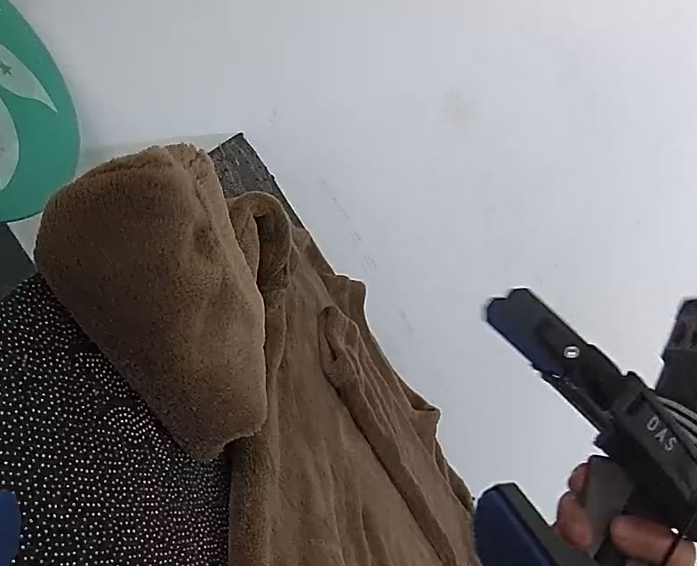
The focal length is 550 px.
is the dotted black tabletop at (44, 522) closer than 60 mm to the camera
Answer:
no
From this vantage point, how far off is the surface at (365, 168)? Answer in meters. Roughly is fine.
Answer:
0.74 m
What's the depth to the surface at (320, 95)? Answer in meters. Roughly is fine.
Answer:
0.69 m
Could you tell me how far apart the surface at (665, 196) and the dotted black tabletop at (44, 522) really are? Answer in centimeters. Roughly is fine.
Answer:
91 cm
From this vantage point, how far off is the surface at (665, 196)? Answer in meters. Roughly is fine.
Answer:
0.77 m
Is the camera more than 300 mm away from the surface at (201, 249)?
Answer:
no
